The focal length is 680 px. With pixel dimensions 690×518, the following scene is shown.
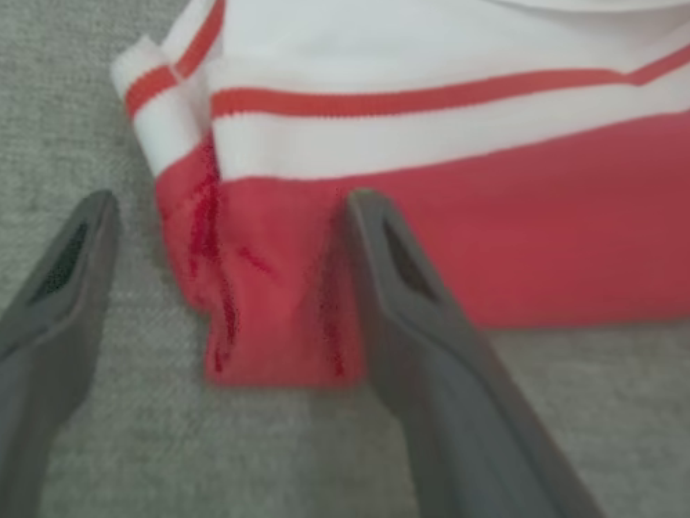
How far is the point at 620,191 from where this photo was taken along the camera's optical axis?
130 millimetres

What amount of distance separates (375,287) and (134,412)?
0.036 metres

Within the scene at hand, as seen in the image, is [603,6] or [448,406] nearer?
[448,406]

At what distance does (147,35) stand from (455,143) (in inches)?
2.29

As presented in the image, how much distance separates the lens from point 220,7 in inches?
4.79

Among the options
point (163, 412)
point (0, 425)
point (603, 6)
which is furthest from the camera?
point (603, 6)

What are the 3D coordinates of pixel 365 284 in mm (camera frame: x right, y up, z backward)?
(3, -3, -92)

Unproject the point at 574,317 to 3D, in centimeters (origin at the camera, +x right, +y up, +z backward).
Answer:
(3.9, -1.0, -12.4)

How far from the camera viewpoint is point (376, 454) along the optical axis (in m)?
0.099

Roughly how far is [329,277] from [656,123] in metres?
0.077

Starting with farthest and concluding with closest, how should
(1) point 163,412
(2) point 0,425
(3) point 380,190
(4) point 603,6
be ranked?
(4) point 603,6 → (3) point 380,190 → (1) point 163,412 → (2) point 0,425

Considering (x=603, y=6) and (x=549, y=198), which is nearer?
(x=549, y=198)

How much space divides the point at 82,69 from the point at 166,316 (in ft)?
0.150

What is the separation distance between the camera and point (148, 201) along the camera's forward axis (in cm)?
10.3

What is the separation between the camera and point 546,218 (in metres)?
0.124

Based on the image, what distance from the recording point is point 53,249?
86 mm

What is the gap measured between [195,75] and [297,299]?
1.71 inches

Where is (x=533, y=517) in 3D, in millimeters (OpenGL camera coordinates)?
(17, -24, -67)

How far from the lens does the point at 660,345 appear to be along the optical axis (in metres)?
0.130

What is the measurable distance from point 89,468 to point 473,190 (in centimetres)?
7.5

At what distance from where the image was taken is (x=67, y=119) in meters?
0.101

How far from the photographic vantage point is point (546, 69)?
0.138 m
